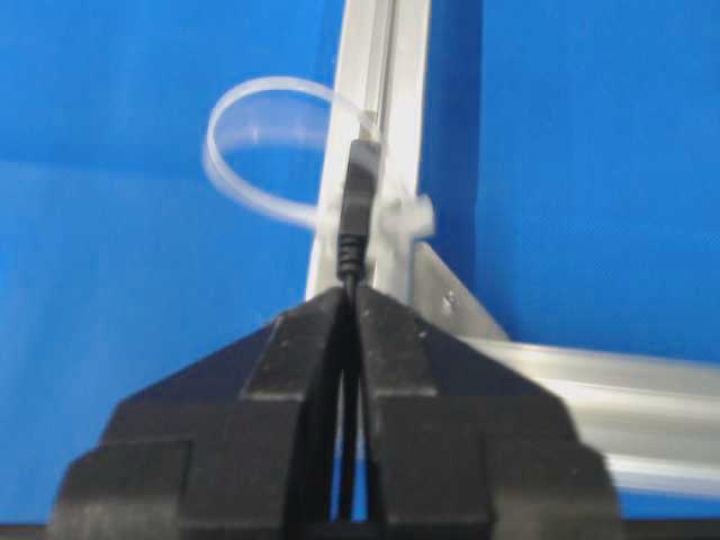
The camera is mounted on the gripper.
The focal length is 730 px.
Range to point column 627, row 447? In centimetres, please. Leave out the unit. 19.1
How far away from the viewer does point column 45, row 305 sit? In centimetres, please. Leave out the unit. 23.2
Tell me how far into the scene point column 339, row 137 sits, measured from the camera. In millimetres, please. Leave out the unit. 228
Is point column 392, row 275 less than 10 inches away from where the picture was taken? yes
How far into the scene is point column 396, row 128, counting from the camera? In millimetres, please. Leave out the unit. 233
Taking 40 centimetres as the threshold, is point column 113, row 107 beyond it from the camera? no
